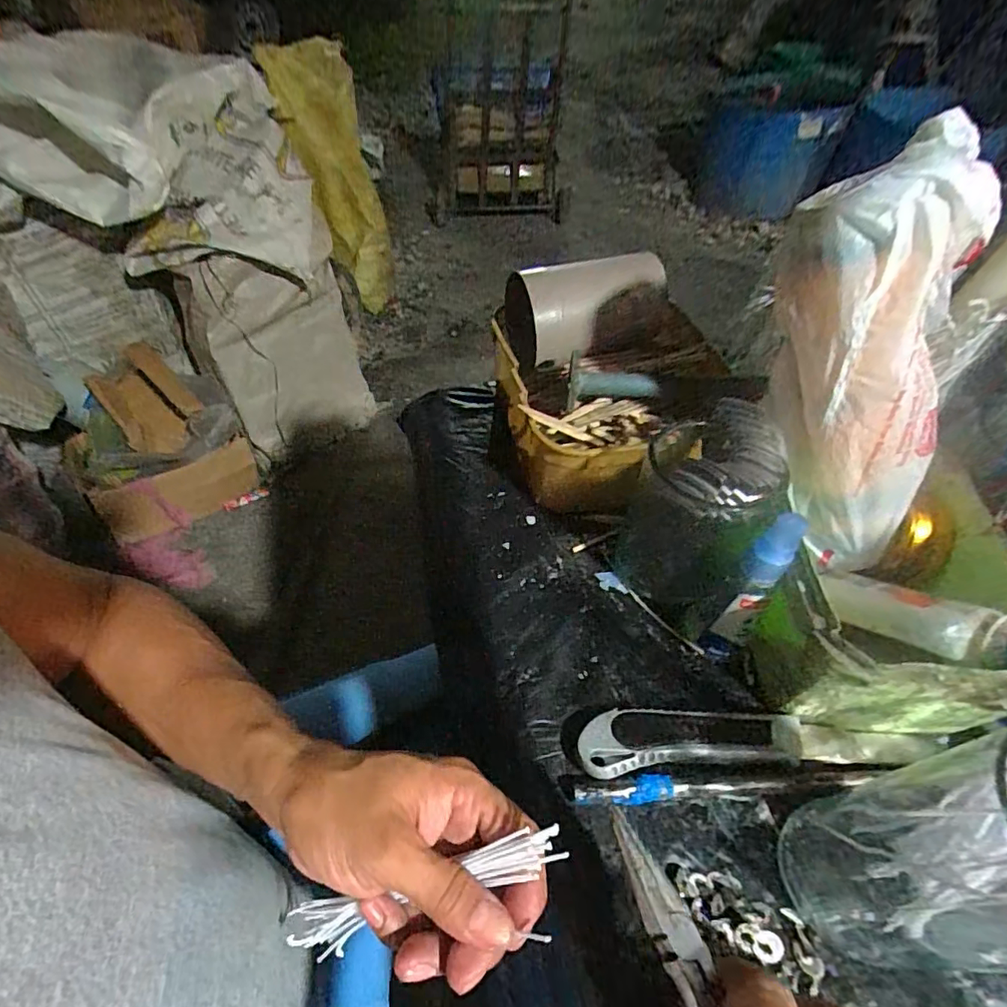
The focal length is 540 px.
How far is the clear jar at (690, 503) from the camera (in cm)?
33.2
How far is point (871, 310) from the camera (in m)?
0.263
